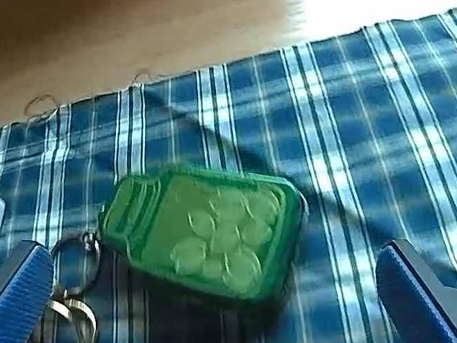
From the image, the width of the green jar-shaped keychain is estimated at 1.6 inches.
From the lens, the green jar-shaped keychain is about 5.0 inches away.
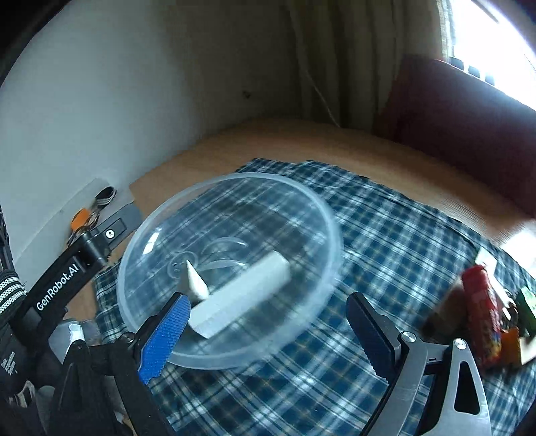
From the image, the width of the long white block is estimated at 1.2 inches.
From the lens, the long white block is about 6.2 inches away.
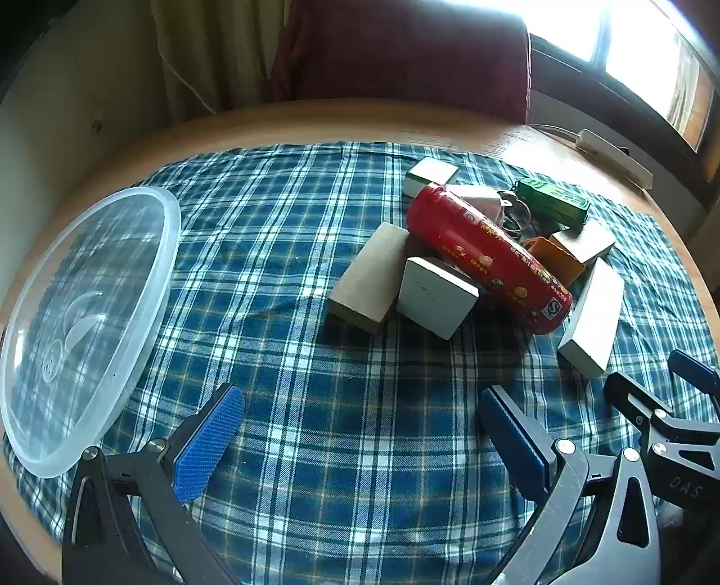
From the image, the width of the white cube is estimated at 1.3 inches.
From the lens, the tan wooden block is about 5.4 inches away.
